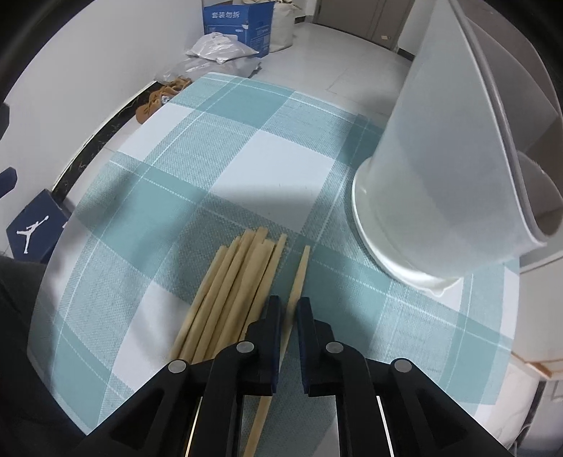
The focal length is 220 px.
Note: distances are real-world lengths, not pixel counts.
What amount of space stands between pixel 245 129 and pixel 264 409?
18.2 centimetres

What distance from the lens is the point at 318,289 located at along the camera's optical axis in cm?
11.6

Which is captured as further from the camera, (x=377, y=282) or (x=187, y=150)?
(x=187, y=150)

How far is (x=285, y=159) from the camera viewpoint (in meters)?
0.149

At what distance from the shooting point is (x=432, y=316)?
110 millimetres

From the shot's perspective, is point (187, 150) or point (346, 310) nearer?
point (346, 310)

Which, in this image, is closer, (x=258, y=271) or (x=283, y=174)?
(x=258, y=271)

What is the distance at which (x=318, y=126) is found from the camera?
16.6 cm

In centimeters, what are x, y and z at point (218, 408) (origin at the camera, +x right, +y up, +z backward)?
(-1.6, -4.5, -4.1)

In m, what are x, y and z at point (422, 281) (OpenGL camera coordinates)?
(0.084, -0.030, -0.111)

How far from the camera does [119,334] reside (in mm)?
93

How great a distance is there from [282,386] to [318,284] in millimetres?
59

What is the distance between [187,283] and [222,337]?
0.036 m

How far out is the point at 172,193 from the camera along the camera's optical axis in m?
0.131

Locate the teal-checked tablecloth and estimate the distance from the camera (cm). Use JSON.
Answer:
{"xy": [246, 158], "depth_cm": 14.7}

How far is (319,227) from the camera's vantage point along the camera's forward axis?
0.131m

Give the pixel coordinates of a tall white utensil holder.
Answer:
(444,158)

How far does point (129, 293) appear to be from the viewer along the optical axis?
10.4 centimetres

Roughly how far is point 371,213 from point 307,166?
5.5 centimetres
